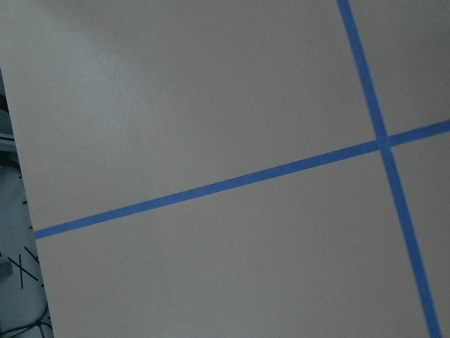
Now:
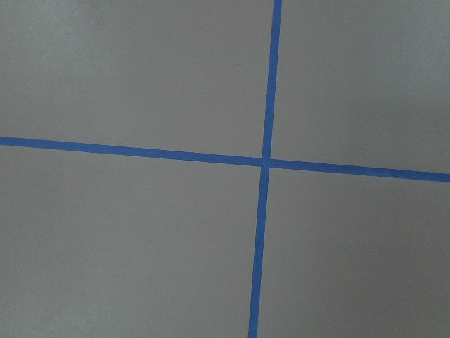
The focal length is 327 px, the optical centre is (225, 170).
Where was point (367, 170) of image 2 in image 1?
out of view
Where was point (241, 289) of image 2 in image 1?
[408, 299]
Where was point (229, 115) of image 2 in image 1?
[319, 104]
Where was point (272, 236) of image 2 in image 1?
[424, 226]
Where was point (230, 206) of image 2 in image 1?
[359, 208]
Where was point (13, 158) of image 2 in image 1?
[113, 232]
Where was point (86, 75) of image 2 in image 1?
[151, 122]
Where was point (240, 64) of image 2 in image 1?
[309, 43]
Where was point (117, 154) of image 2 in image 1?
[211, 193]
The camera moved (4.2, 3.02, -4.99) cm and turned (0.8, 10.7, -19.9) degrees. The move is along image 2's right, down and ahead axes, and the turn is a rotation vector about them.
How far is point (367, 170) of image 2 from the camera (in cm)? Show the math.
In image 1: out of view, so can't triangulate
Depth by eye ≈ 37.6 cm
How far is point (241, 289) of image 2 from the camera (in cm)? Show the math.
In image 1: (408, 299)
Lens distortion: small
Without the rotation = (408, 299) rotated by (-0.8, -10.7, 19.9) degrees = (286, 337)
Shift in y = 337 - 289 = 48 px
Pixels from centre = 337 - 170 = 167 px
Depth = (focal length * move down - pixels from centre * move ahead) / shift = (327 * 3.02 - 167 * (-4.99)) / 48 = (987.54 - (-833.33)) / 48 = 1820.87 / 48 = 37.9 cm
